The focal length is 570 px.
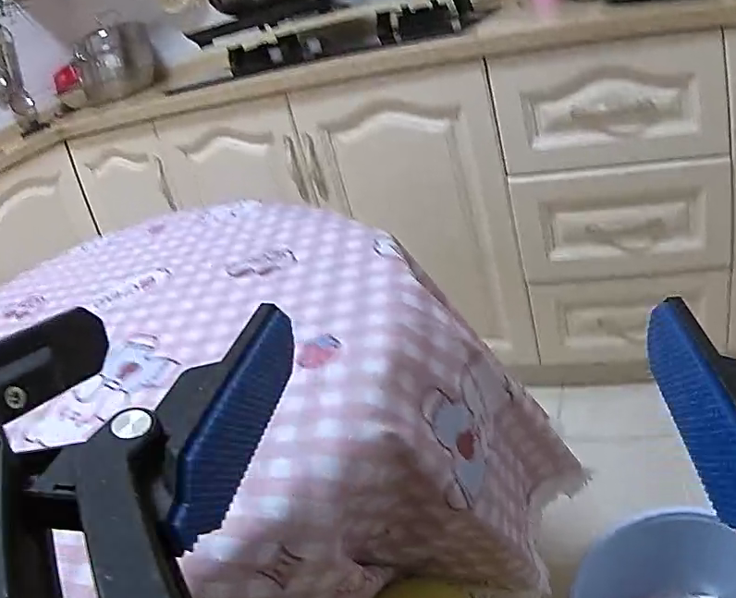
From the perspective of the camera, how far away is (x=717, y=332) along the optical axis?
0.996m

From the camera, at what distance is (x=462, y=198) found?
1041 mm

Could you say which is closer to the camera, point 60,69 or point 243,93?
point 243,93

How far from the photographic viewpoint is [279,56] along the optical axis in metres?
1.137

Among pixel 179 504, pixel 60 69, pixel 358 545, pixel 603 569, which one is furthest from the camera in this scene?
pixel 60 69

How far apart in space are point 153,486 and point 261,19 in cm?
128.9

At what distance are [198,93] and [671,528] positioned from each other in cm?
117.9

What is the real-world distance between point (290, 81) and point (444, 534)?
0.907 metres

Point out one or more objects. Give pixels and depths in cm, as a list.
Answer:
- pale blue plastic waste bin (593, 579): 62.3 cm
- cream kitchen cabinets (616, 144): 86.7 cm

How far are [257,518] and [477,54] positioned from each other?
83.3cm

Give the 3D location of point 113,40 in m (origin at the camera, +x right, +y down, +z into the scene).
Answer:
(-0.863, -0.767, 1.588)

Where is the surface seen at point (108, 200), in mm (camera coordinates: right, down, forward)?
(-735, -234, 1475)

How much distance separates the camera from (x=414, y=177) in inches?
41.61

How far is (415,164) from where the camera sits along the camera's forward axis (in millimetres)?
1038

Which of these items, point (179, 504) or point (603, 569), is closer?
point (179, 504)

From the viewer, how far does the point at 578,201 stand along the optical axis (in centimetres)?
95.2

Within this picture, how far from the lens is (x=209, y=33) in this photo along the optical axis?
1.231m

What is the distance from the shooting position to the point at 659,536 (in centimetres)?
64.2
